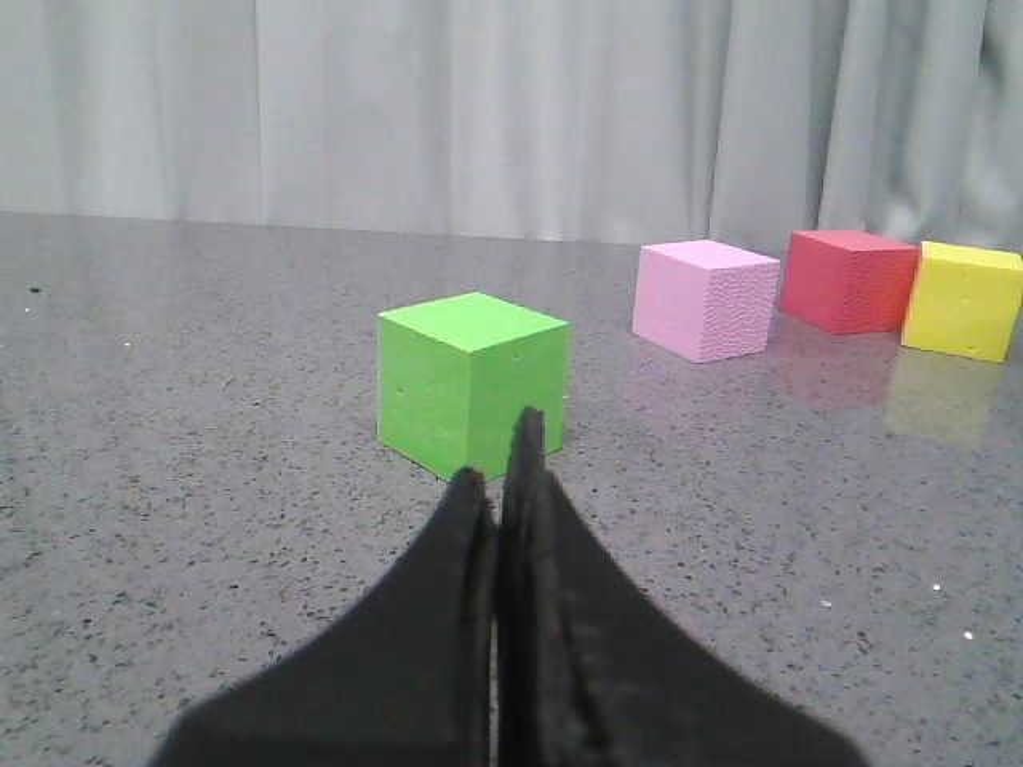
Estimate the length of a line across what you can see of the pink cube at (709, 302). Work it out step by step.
Real size ≈ 8.5 cm
Edge pixels: (636, 290), (770, 312)
Size in pixels = sqrt((770 - 636)^2 + (312 - 290)^2) = 136 px
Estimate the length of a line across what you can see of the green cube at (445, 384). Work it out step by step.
Real size ≈ 8.2 cm
Edge pixels: (380, 383), (565, 386)
Size in pixels = sqrt((565 - 380)^2 + (386 - 383)^2) = 185 px
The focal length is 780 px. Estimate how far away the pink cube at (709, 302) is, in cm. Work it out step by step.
Depth = focal length * real size / size in pixels = 780 * 8.5 / 136 = 48.8 cm
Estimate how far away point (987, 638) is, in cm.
25.6
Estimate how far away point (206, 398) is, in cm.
39.6
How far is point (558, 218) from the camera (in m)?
0.795
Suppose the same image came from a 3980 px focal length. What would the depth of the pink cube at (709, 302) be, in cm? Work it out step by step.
Depth = focal length * real size / size in pixels = 3980 * 8.5 / 136 = 248.8 cm
